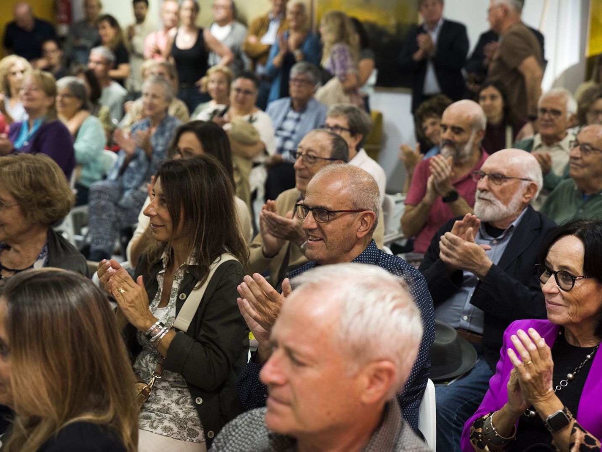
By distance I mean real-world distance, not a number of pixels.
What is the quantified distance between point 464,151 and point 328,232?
2.01 metres

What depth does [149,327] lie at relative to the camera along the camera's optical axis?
2067mm

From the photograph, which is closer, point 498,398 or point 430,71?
point 498,398

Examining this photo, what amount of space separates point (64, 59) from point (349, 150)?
6.37m

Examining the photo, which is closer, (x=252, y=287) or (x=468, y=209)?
(x=252, y=287)

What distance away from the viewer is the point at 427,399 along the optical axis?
2.05 meters

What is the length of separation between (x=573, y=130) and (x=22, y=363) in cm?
435

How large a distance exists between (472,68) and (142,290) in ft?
16.9

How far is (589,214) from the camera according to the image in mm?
3490

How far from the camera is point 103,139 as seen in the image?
223 inches

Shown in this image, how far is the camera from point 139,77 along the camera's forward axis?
879 cm

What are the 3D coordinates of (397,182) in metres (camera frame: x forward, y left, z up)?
(7.82, -1.09, 0.49)

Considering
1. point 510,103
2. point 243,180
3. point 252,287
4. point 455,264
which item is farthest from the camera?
point 510,103

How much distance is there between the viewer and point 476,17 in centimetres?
715

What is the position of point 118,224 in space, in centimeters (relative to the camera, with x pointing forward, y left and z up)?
(511, 136, 1)

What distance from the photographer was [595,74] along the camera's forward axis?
20.2 ft

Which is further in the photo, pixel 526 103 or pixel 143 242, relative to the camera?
pixel 526 103

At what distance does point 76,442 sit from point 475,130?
328 cm

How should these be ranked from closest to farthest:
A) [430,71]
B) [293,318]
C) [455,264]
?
[293,318]
[455,264]
[430,71]

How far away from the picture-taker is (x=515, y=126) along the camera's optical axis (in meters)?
5.61

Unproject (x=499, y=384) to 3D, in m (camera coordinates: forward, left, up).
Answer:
(2.07, -0.59, -0.47)

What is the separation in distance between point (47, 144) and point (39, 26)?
216 inches

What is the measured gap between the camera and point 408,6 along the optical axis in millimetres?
7564
